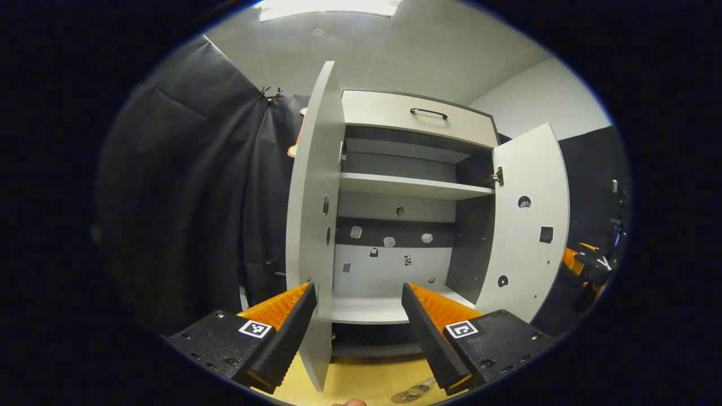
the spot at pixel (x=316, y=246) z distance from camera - 217 millimeters
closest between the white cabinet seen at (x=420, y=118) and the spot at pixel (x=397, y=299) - the white cabinet seen at (x=420, y=118)
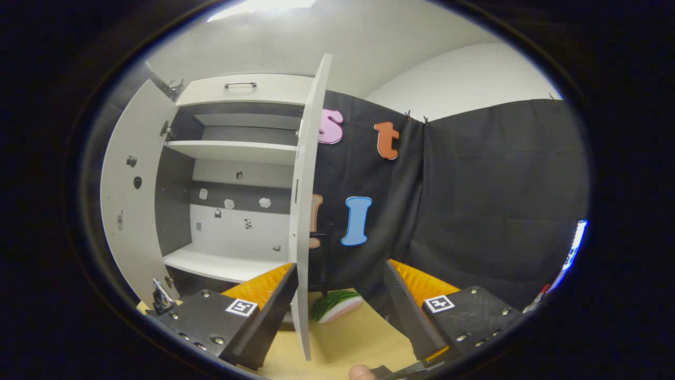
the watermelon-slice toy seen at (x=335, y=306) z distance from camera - 838 millimeters
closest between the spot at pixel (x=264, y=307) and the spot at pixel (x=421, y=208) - the spot at pixel (x=264, y=307)
